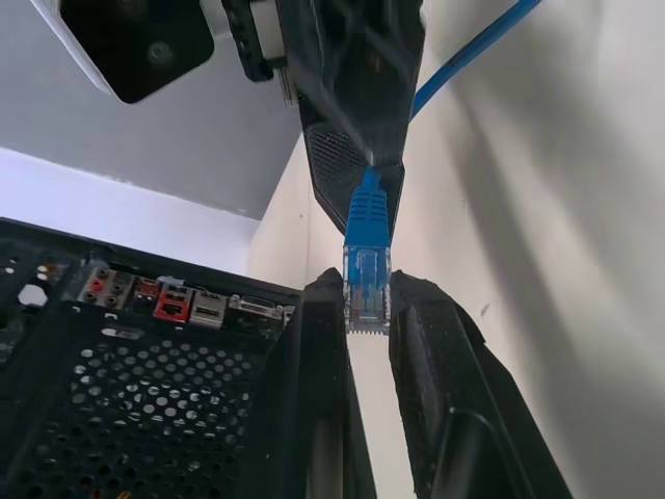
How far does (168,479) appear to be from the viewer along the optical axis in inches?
7.11

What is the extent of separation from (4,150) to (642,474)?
0.973 meters

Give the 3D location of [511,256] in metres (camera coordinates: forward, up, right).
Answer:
(0.158, -0.002, 0.069)

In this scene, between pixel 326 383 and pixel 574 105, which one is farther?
pixel 574 105

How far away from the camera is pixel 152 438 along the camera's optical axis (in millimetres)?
191

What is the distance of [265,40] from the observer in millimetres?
122

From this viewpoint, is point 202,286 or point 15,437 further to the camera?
point 202,286

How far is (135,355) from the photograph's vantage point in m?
0.218

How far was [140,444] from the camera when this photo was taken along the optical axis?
0.187 meters

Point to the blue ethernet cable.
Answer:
(367, 255)

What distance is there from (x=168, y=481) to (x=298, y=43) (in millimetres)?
186

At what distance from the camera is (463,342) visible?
0.226 feet

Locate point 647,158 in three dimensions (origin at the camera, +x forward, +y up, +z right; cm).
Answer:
(11.9, 2.7, 9.2)

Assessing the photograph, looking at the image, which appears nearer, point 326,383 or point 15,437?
point 326,383

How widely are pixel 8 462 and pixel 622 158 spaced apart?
247 millimetres

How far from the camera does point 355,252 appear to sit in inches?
3.69

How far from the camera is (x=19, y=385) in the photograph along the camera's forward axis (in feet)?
0.594
